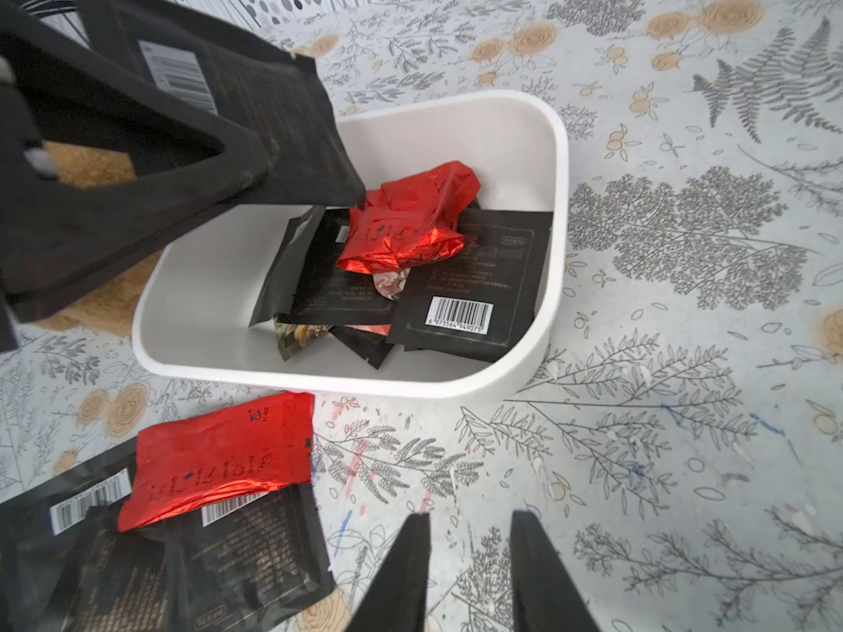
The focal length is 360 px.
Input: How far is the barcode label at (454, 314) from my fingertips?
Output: Distance is 0.116 m.
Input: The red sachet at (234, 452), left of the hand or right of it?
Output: Going by the photo, left.
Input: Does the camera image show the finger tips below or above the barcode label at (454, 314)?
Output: The finger tips appear below the barcode label at (454, 314) in the camera image.
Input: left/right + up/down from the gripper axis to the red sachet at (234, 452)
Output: You'd move 0.133 m left and 0.062 m down.
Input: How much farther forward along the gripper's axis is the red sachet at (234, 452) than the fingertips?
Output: About 0.088 m along the axis.
